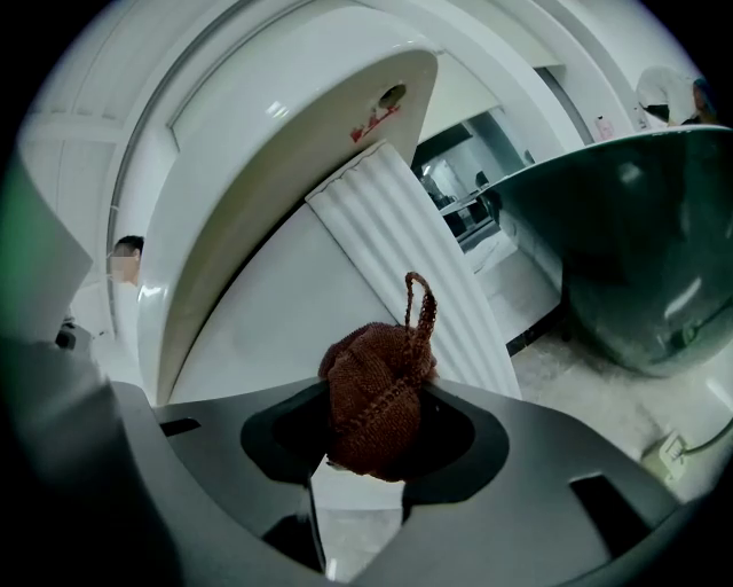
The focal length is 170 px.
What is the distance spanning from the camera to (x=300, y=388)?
80 millimetres

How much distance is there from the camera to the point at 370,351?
90mm

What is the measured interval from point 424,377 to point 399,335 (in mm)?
27

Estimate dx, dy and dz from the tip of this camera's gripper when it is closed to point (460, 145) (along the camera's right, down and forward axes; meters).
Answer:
(0.600, -1.035, 0.767)

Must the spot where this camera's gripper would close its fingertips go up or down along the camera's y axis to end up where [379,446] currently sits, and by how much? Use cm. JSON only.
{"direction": "down", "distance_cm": 2.4}

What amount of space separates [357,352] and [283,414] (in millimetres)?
47

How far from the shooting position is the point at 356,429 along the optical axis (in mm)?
72

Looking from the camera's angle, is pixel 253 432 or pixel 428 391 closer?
pixel 253 432

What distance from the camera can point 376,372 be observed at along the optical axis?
3.32 inches

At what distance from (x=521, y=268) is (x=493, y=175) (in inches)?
33.09

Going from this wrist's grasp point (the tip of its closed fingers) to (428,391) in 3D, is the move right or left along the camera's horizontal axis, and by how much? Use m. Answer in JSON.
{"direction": "right", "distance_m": 0.035}

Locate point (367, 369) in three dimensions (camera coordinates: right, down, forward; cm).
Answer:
(-0.3, 4.0, 8.5)

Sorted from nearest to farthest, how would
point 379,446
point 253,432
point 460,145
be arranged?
point 253,432
point 379,446
point 460,145

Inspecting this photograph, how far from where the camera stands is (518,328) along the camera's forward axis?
55.9cm

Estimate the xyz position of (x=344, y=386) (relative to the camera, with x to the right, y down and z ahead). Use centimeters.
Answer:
(-1.5, 5.0, 8.4)

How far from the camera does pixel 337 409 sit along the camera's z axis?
0.260ft

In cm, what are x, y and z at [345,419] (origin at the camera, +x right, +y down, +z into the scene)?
(-1.4, 6.4, 7.6)

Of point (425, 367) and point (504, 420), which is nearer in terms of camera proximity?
point (504, 420)

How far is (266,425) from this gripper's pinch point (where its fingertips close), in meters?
0.066

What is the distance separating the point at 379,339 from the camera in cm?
9.4

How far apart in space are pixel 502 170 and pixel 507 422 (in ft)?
4.315

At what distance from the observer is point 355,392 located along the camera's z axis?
0.081 m

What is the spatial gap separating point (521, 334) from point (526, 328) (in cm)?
3.0

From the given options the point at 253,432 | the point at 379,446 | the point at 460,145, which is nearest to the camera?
the point at 253,432

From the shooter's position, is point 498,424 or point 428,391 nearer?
point 498,424

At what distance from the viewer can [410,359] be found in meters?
0.086
